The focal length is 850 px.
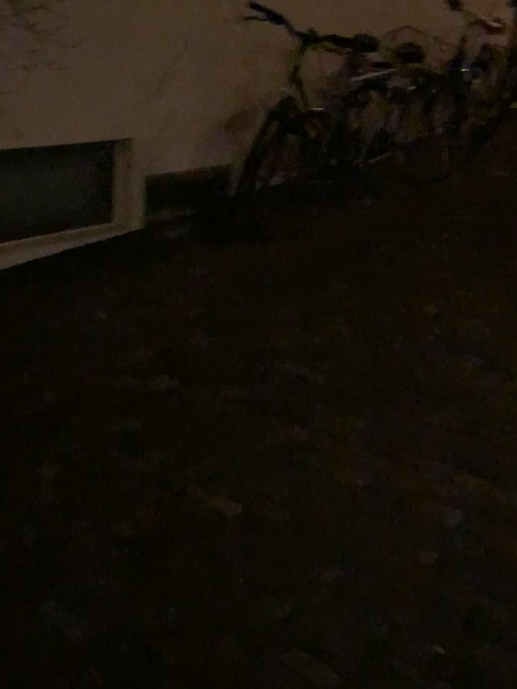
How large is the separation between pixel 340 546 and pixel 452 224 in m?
2.87

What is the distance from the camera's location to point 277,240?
170 inches

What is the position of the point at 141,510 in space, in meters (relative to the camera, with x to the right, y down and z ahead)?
(-0.31, 0.45, 2.30)

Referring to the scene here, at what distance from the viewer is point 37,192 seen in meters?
3.64

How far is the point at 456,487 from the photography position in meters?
2.39

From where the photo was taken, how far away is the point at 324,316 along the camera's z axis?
3.48 meters

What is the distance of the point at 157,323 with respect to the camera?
132 inches

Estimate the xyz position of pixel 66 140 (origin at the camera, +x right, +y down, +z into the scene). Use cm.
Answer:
(-82, -87, 357)

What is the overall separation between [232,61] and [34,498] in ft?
8.87

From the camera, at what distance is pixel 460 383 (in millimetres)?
2946

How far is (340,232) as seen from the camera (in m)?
4.47

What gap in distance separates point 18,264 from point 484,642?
8.38 feet

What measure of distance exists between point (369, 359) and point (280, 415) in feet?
1.71

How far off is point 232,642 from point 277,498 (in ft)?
1.77

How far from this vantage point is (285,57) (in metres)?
4.52

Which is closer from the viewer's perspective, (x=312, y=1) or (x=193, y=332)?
(x=193, y=332)

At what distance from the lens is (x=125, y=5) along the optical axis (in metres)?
3.56

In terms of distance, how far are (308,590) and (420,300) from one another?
6.19 feet

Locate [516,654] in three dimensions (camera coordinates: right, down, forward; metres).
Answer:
(0.55, 0.66, 1.83)
